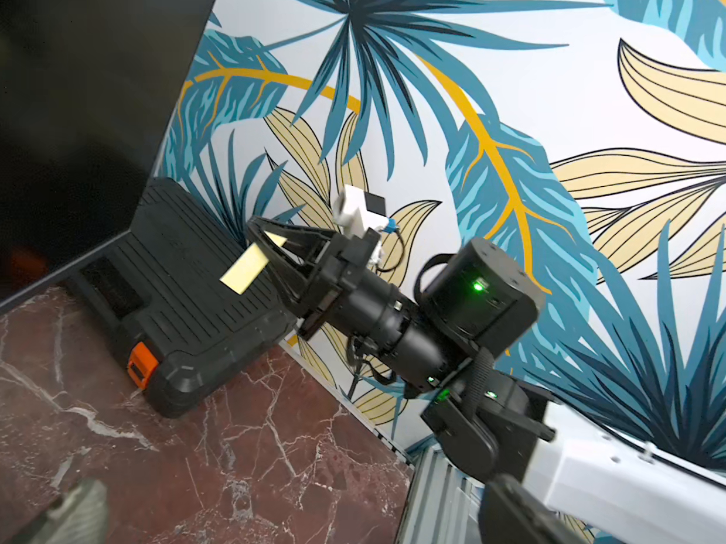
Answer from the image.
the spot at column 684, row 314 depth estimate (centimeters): 54.3
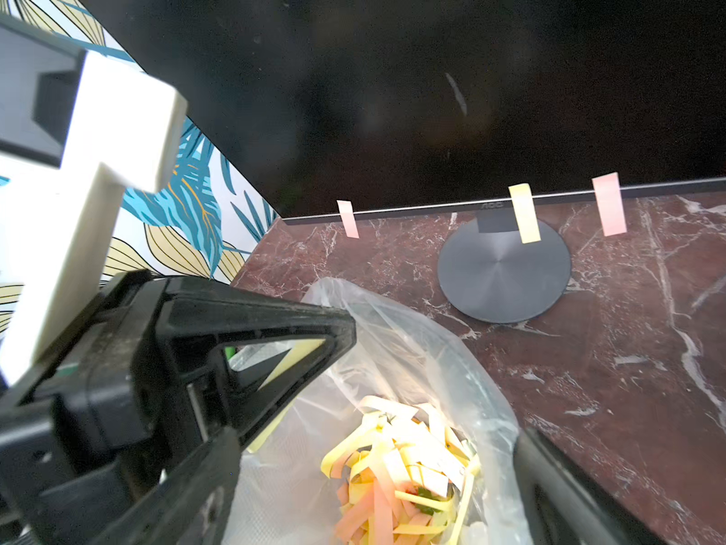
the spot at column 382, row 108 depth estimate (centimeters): 28.1
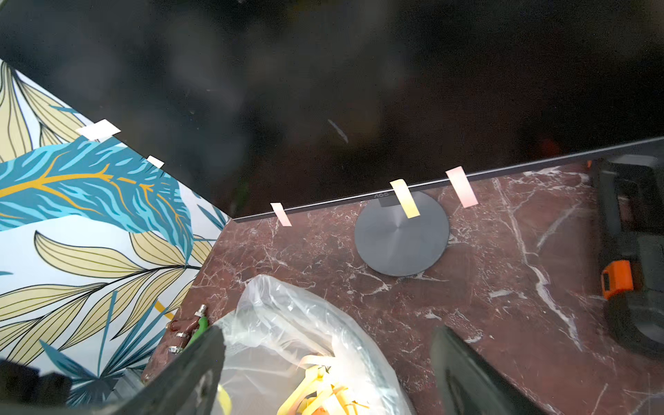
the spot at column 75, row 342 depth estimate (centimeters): 53.7
